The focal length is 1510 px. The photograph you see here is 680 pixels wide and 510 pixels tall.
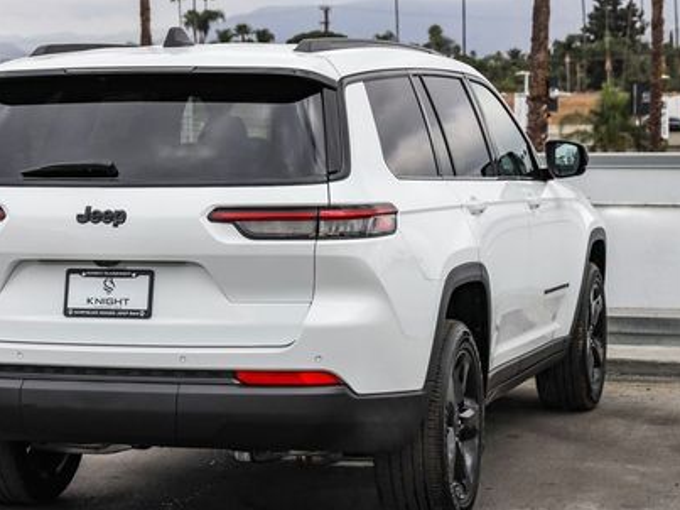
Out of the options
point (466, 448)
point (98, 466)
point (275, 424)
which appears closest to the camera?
point (275, 424)

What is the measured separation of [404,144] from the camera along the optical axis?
6.10 m

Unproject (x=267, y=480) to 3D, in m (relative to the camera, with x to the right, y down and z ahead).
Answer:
(-0.35, 1.10, 7.38)

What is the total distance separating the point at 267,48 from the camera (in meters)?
6.01

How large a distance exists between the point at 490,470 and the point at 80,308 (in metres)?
2.82

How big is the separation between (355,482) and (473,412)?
1.12m

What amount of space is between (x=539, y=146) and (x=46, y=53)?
19.1 meters

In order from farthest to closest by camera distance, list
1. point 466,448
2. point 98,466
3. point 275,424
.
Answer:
point 98,466
point 466,448
point 275,424

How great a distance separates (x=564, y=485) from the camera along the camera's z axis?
718 centimetres

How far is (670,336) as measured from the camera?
459 inches

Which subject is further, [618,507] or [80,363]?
[618,507]

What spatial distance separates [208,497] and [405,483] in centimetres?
137

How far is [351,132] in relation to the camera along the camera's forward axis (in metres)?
5.59

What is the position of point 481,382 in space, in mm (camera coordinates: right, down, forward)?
(609, 548, 6525)

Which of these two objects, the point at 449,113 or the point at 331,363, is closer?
the point at 331,363

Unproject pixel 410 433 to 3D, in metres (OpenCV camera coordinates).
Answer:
(0.26, 0.66, 5.62)

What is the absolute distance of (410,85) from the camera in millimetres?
6573

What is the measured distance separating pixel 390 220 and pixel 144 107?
1.02 meters

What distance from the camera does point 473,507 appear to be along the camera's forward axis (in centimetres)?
665

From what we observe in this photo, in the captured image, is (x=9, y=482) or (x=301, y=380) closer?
(x=301, y=380)

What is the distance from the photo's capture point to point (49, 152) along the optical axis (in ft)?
18.5

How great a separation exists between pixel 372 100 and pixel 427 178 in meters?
0.42

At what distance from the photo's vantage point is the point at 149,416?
5.37 m
